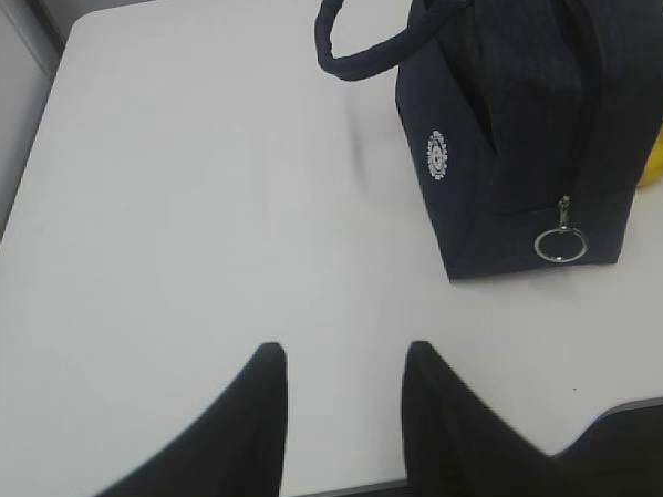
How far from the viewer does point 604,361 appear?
35.6 centimetres

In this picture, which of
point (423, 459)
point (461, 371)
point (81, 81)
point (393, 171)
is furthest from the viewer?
point (81, 81)

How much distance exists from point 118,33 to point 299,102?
0.952 ft

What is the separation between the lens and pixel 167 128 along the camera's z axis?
22.00 inches

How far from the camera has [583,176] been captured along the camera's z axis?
12.42 inches

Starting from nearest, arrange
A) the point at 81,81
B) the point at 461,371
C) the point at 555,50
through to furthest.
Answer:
the point at 555,50 < the point at 461,371 < the point at 81,81

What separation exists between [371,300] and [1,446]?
10.97 inches

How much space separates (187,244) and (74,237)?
0.360 feet

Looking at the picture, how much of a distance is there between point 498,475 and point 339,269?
358 mm

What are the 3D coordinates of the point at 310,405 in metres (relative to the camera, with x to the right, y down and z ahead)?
(-0.014, 0.106, 0.369)

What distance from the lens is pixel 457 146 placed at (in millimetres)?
352

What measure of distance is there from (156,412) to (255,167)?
0.761 feet

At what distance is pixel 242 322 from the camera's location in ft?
1.358

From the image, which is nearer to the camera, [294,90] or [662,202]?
[662,202]

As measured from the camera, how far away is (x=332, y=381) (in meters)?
0.376

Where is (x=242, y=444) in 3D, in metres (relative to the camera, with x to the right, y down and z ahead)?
(-0.013, 0.028, 0.079)

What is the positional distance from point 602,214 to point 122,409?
0.347 meters

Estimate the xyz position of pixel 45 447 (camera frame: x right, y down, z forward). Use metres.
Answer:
(-0.196, 0.136, 0.380)

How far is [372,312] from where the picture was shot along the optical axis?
15.83 inches

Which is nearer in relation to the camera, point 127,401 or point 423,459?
point 423,459

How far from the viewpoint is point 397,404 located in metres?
0.360

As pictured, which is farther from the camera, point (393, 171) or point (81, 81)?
point (81, 81)

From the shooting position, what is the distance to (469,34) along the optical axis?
294mm
